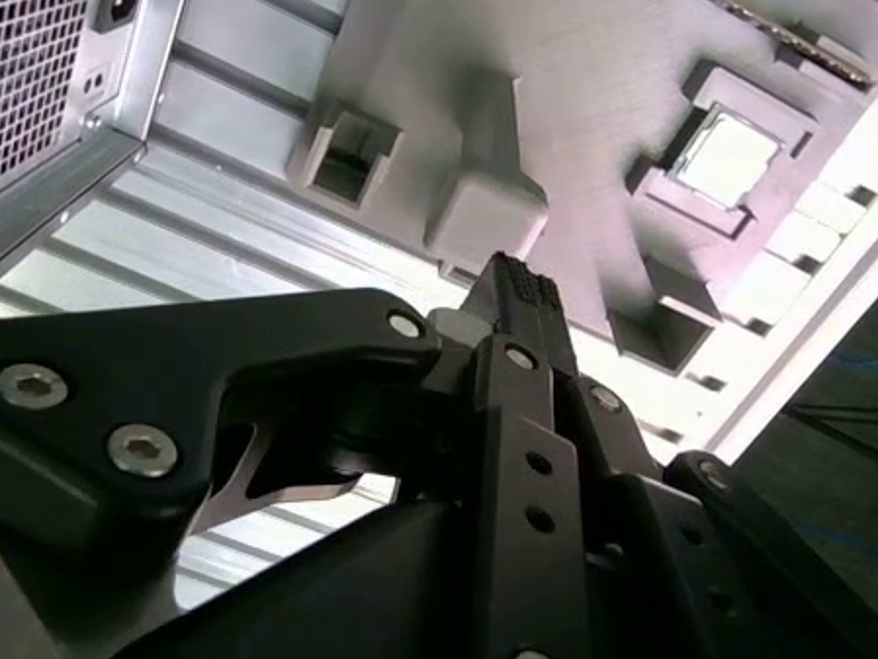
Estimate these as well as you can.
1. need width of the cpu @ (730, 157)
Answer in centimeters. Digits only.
3.5
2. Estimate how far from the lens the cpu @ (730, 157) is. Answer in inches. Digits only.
13.2
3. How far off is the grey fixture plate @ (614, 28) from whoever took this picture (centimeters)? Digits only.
32.0
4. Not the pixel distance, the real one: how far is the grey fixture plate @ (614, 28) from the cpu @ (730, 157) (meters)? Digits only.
0.074
